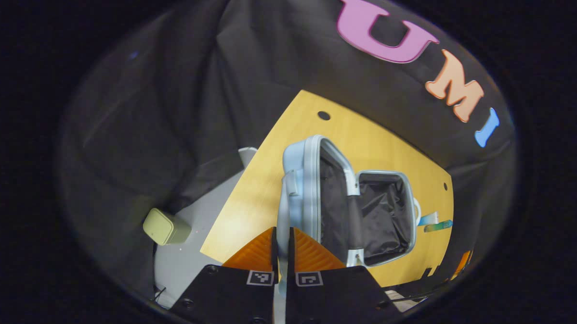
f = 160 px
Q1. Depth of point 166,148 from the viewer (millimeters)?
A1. 494 mm

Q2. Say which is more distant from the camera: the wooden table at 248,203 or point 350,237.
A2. The wooden table at 248,203

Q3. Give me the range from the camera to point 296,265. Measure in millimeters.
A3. 74 mm

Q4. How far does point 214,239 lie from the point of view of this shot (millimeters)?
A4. 292 mm

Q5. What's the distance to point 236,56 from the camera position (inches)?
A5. 19.0 in

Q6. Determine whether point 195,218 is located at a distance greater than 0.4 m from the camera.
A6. Yes

